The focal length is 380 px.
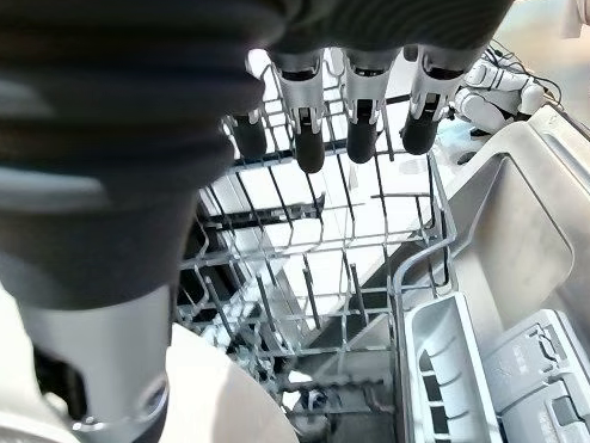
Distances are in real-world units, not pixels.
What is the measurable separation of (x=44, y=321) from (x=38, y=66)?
4.3cm

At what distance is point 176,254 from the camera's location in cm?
7.1

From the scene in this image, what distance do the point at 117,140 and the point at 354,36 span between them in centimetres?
5.3

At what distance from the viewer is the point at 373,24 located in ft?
0.25

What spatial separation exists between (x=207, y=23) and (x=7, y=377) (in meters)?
0.16

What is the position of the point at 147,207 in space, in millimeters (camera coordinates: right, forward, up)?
(-22, 58, 2)

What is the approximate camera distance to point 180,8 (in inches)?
1.99

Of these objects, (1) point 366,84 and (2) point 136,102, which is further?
(1) point 366,84

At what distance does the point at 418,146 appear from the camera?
0.599 feet

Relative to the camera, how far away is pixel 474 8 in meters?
0.08

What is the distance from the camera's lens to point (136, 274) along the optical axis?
2.54 inches

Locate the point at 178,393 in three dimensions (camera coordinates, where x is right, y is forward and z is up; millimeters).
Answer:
(-45, 144, -67)

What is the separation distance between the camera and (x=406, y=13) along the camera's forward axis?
0.247 feet

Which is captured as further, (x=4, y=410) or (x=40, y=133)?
(x=4, y=410)

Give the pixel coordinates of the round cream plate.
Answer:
(204,425)

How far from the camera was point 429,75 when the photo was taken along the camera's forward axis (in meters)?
0.14

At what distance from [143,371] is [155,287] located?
0.074ft

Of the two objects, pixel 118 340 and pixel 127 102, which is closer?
pixel 127 102
